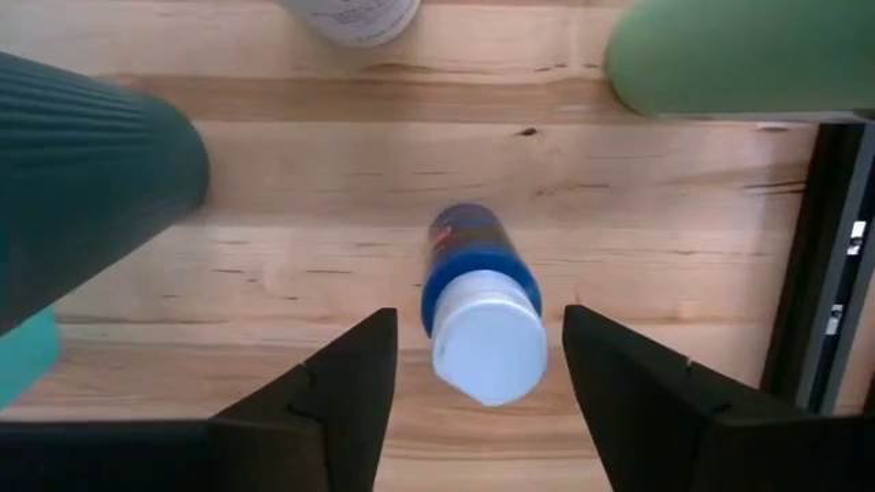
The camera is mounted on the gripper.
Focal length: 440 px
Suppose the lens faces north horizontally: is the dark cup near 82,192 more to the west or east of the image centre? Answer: west
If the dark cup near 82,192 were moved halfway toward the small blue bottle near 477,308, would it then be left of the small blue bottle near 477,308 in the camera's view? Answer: yes
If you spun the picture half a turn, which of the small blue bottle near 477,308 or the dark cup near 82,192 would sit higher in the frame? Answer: the small blue bottle
